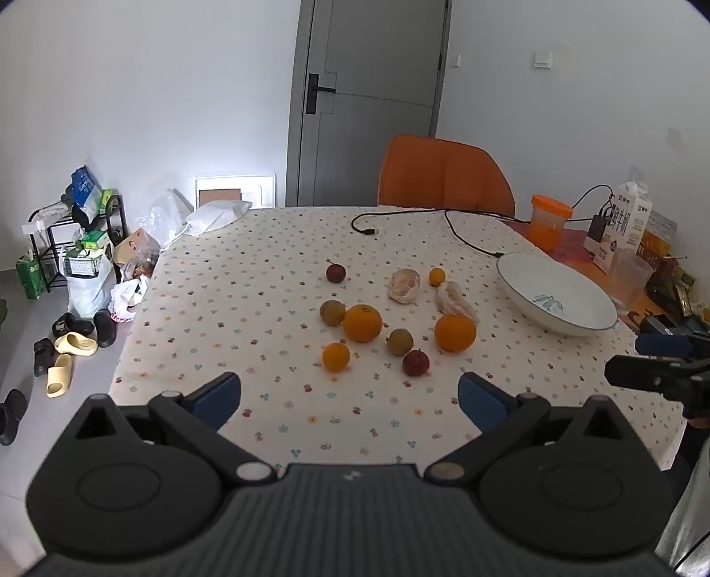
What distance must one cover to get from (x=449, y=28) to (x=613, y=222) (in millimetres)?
1694

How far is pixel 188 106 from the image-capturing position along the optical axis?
4.561 ft

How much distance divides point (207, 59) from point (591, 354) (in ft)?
6.36

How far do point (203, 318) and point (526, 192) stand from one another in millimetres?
1348

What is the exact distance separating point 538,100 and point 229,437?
1.49 meters

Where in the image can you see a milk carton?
(633, 218)

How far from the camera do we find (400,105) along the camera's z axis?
169.2 centimetres

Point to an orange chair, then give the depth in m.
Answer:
(444, 173), 0.963 m

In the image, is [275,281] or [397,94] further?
[397,94]

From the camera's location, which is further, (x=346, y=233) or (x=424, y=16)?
(x=424, y=16)

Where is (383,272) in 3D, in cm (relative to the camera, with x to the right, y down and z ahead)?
(4.4, -3.3, 46.2)

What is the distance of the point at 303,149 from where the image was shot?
5.592 feet

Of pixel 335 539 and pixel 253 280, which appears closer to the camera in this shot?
pixel 335 539

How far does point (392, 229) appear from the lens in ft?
2.02

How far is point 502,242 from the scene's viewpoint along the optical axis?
63.4 centimetres

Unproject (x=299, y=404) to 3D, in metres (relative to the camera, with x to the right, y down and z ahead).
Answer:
(-0.043, 0.089, 0.259)

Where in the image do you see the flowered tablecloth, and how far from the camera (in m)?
[266, 284], 0.407 m

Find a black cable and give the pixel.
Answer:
(448, 218)

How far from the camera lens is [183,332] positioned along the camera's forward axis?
312 millimetres

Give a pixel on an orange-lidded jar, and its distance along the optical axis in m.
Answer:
(549, 221), 0.617 m

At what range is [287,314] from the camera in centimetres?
35.9

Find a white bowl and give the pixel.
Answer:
[524, 284]

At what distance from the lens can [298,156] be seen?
1.72m
